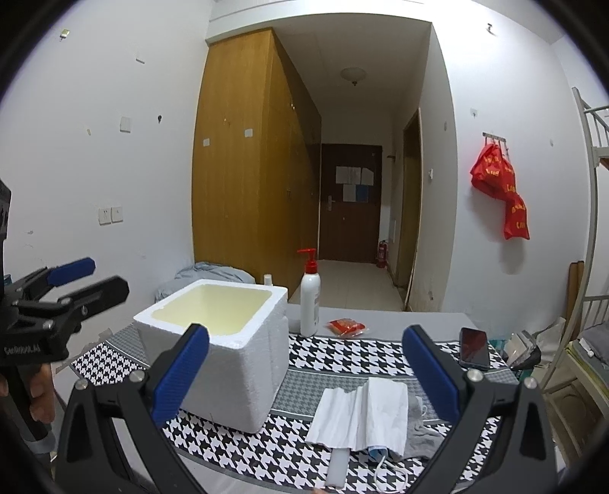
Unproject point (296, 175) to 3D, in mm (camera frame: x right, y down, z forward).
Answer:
(-89, -905, 2427)

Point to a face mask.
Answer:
(380, 456)

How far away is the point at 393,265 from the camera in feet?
10.358

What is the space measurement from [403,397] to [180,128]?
6.223 feet

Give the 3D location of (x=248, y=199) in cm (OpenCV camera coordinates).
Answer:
(-38.8, -41.2, 154.6)

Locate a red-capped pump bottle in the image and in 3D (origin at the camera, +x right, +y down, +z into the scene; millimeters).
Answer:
[310, 300], at (12, 89, 497)

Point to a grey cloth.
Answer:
(422,433)

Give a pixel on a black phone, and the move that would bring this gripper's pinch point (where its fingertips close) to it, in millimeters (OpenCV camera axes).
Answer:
(473, 347), offset (388, 168, 276)

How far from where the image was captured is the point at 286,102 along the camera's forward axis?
179.7 centimetres

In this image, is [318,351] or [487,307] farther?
[487,307]

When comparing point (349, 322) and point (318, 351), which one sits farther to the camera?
point (349, 322)

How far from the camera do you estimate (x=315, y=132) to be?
10.682 feet

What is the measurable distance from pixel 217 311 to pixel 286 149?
1.926 m

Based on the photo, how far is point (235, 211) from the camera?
5.209 feet

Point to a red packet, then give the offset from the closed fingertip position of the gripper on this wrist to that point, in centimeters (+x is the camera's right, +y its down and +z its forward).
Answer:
[346, 327], offset (9.6, 12.2, 39.0)

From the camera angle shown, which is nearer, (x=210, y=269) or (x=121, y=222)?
(x=121, y=222)

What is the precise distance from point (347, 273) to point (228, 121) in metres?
2.640

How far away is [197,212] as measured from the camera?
165.8 cm

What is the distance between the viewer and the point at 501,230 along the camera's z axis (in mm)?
1108

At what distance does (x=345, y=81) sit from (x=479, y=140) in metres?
1.971

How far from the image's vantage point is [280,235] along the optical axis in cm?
207.6

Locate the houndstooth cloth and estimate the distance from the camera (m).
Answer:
[343, 357], 0.444 m

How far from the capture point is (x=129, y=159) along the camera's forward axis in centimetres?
97.9
